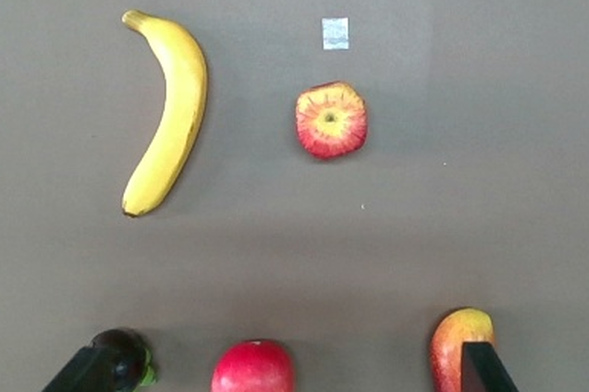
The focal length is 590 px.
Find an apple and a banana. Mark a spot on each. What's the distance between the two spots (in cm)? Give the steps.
Apple: at (331, 112), depth ~ 50.9 cm
Banana: at (179, 55), depth ~ 53.5 cm
Offset in the image plane ~ 14.7 cm
Depth offset = 53.5 - 50.9 = 2.6 cm
Total distance = sqrt(offset in the image plane**2 + depth offset**2) = sqrt(14.7**2 + 2.6**2) = 14.9 cm
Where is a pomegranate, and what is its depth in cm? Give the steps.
Location: (254, 375)
Opposite edges: (211, 390), (293, 390)
Size in pixels = 293 - 211 = 82 px
True size ~ 7.3 cm
Depth = focal length * true size / size in pixels = 590 * 7.3 / 82 = 52.5 cm
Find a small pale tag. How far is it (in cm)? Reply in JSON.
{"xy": [334, 28], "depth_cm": 56.5}
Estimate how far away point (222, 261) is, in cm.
57.4
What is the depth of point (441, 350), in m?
0.540
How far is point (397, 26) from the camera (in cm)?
56.6
